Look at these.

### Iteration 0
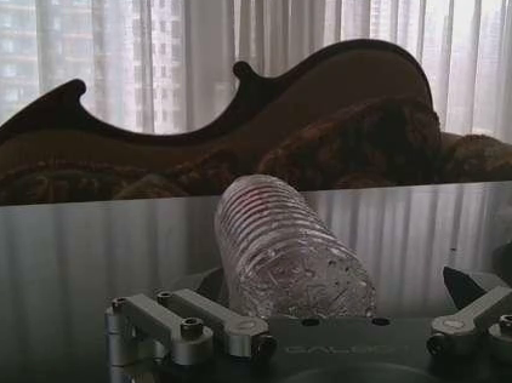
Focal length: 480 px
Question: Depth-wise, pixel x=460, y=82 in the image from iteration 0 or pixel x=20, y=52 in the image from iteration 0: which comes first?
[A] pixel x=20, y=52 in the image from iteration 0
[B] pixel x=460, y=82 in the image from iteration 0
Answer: A

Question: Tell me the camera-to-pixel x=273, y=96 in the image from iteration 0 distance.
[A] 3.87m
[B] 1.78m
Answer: B


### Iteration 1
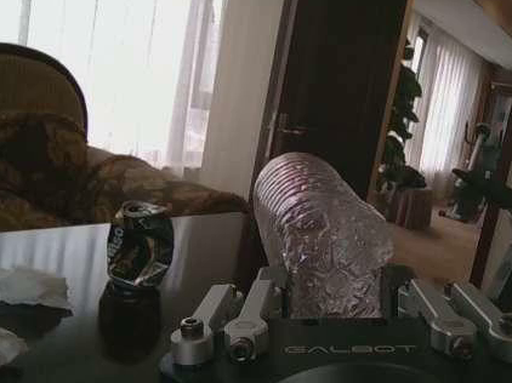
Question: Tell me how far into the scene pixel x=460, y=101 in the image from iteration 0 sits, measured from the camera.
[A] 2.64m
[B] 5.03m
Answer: A

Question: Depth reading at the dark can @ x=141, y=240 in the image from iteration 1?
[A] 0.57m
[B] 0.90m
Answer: A

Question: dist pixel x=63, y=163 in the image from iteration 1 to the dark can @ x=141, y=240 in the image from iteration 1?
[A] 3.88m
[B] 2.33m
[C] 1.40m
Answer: C

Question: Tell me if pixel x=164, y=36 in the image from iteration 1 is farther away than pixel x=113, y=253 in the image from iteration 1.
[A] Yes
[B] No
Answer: A

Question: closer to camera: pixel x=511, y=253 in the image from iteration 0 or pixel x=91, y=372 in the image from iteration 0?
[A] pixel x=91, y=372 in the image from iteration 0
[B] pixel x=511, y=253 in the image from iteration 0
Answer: A

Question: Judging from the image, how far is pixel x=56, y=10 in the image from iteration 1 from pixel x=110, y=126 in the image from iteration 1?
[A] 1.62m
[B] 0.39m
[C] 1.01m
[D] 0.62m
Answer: D

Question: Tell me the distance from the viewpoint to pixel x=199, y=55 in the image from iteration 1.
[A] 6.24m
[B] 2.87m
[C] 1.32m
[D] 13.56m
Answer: B

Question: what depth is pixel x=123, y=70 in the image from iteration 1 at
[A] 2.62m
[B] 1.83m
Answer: A

